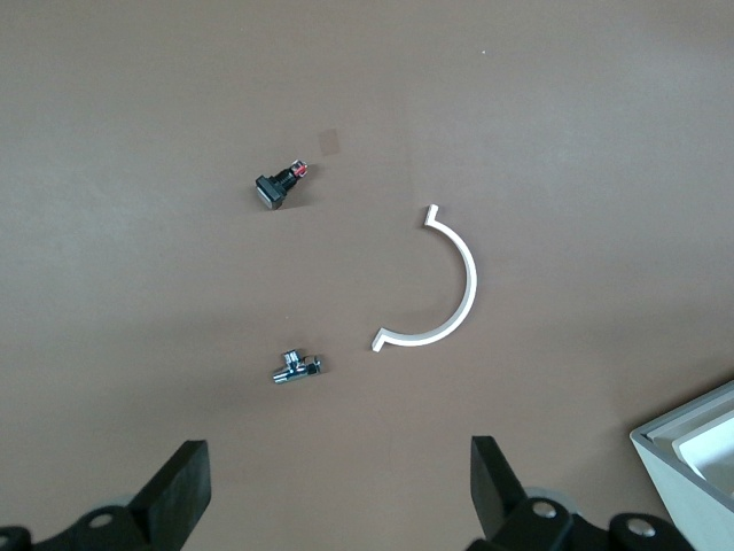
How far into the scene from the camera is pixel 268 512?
0.596 metres

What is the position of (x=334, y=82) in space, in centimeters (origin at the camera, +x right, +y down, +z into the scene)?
(-4.3, -23.8, 53.2)

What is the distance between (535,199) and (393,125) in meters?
0.197

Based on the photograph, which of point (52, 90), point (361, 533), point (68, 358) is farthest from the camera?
point (361, 533)

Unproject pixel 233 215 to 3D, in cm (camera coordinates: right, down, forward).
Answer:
(-16.9, -8.1, 54.8)

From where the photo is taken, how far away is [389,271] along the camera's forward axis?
560mm

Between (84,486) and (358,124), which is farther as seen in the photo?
(84,486)

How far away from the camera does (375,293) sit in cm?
56.3

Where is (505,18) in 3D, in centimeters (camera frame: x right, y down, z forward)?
(16.1, -31.3, 52.7)

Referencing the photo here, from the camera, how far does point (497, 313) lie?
57.0 cm

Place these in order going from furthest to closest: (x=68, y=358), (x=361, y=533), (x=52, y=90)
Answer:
(x=361, y=533)
(x=68, y=358)
(x=52, y=90)

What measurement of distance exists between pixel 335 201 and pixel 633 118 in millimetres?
382

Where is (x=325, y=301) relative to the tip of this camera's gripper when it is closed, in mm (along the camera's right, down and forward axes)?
(-47, -36, 399)

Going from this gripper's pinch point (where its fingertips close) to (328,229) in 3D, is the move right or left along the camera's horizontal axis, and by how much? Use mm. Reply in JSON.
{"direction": "left", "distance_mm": 42}

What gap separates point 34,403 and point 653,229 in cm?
82.4

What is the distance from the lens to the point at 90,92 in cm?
52.8

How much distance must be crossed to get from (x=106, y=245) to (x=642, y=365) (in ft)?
2.319

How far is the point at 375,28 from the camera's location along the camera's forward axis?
52.5cm

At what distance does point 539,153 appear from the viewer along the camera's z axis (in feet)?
1.794

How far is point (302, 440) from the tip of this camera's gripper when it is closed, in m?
0.453

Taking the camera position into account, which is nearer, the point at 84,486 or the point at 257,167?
the point at 257,167

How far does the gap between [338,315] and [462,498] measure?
30.3 centimetres

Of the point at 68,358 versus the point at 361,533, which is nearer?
the point at 68,358

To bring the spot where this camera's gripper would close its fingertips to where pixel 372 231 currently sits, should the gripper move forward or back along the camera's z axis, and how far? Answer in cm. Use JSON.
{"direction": "forward", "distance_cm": 39.0}

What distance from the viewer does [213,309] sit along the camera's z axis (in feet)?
1.842

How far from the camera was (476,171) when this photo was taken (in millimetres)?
548

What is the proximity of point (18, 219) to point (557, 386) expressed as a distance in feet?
2.346
